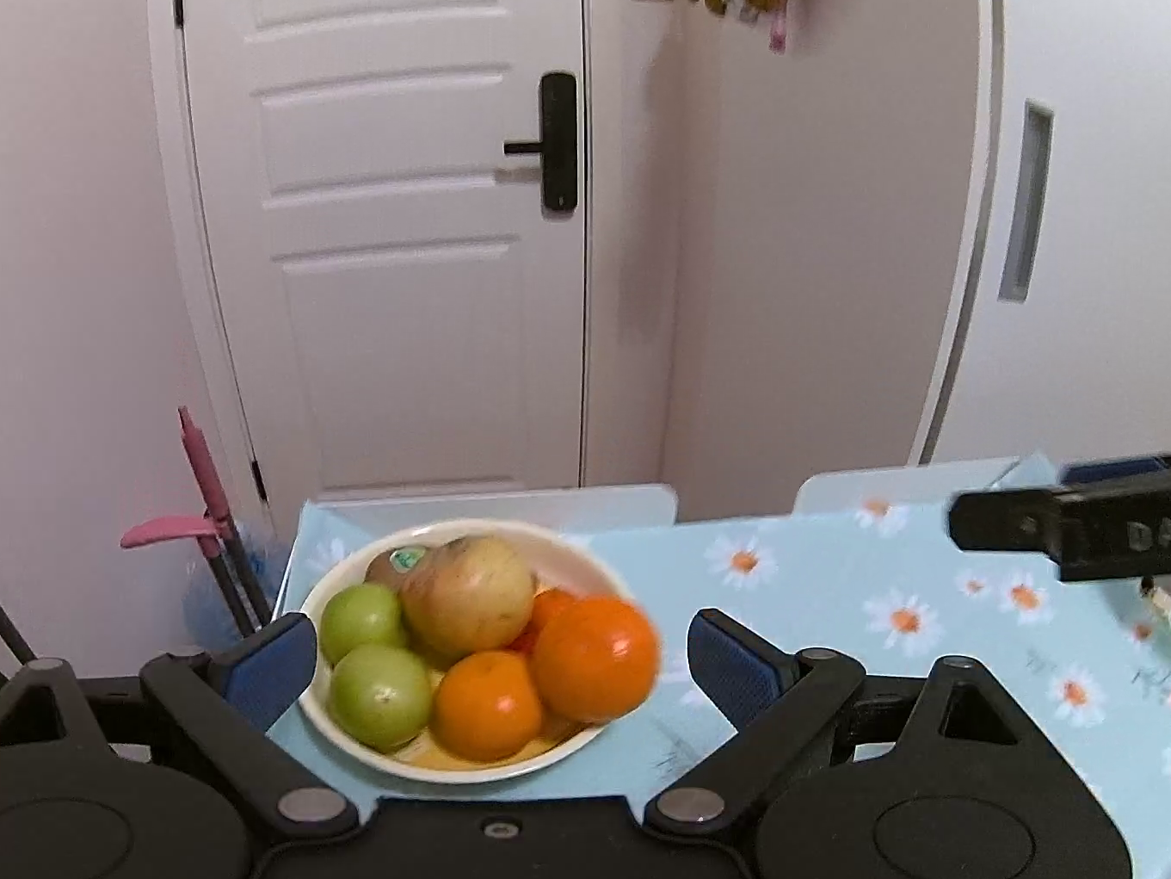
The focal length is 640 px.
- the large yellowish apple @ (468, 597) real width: 7.6 cm
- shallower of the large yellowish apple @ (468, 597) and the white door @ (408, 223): the large yellowish apple
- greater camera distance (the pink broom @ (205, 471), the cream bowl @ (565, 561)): the pink broom
